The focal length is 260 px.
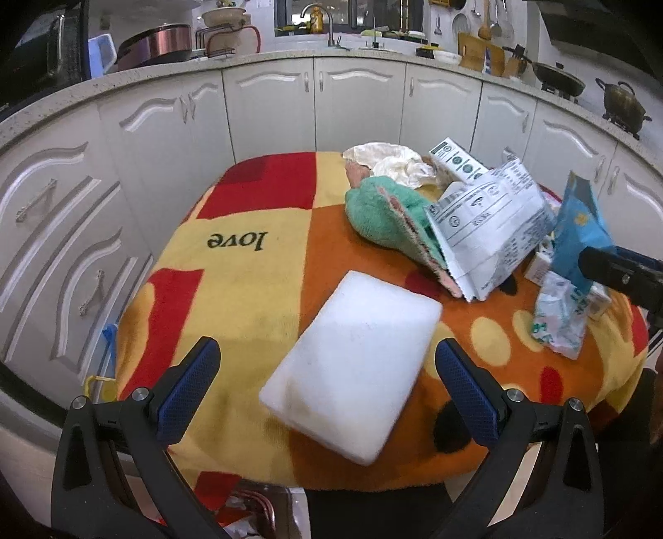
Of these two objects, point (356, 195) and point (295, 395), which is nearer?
point (295, 395)

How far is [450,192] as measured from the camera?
0.647 feet

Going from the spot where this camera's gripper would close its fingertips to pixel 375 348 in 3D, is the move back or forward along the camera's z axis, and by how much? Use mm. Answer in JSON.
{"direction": "back", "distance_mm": 21}

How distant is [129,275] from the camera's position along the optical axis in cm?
46.8

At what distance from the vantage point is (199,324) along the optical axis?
0.155 meters

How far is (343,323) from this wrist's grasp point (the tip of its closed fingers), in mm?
17

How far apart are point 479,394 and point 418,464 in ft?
0.199

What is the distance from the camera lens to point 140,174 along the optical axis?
0.486 meters

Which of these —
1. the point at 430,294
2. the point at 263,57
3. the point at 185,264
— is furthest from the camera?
the point at 263,57

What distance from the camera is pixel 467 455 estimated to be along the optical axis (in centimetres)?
9.4

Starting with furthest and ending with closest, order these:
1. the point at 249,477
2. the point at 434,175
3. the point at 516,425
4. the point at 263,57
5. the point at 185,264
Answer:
1. the point at 263,57
2. the point at 434,175
3. the point at 185,264
4. the point at 249,477
5. the point at 516,425

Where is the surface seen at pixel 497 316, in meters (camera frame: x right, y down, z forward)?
(0.121, 0.032, 0.152)

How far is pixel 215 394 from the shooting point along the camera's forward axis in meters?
0.122

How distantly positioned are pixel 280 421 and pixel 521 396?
110mm

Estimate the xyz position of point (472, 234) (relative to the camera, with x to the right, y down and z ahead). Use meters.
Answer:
(0.096, -0.025, 0.149)

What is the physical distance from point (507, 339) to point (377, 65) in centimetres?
132.1

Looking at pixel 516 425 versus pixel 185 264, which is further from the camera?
pixel 185 264

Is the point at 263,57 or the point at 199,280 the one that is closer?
the point at 199,280

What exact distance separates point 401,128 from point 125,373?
145.5cm

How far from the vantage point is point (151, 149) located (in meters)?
0.514

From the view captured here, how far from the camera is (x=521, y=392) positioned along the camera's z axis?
61mm

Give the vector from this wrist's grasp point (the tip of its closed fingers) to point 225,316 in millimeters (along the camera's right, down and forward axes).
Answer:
(-69, -4, 30)

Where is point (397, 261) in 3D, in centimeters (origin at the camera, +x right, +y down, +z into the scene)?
(5.4, -0.8, 19.5)

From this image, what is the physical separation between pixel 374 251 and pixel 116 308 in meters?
0.546

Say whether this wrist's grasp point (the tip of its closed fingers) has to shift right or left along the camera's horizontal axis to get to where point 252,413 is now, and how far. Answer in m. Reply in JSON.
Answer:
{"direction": "left", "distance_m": 0.040}

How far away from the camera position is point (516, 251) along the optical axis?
15.8 centimetres

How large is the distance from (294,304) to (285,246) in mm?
61
